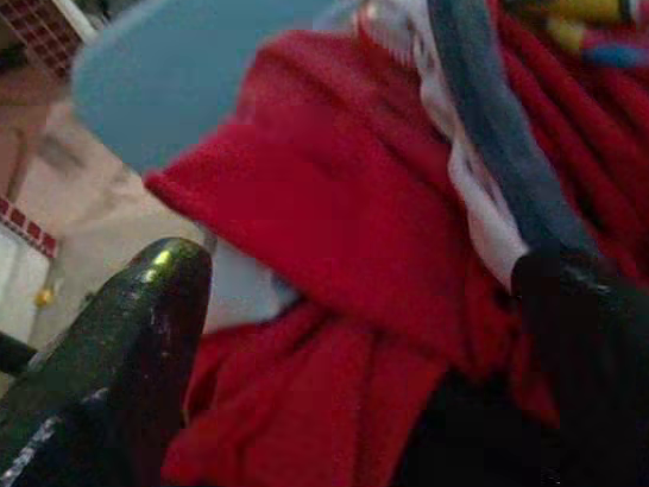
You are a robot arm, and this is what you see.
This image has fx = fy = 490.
Query: If you measured straight from point (346, 451) to point (82, 352) with a ruler, what would you get?
Result: Close to 8.1 centimetres.
Query: Which one's nearer, point (417, 93) or point (137, 131)?
Result: The nearer one is point (417, 93).
Query: Pick the farther one: point (195, 71) or point (346, 451).
Result: Point (195, 71), I'd say.
Query: I want to know how far point (82, 352) is from the camera.
Result: 6.3 centimetres or so.
Query: Okay, point (600, 315) versus point (641, 62): which one's closer to the camera?
Result: That's point (600, 315).
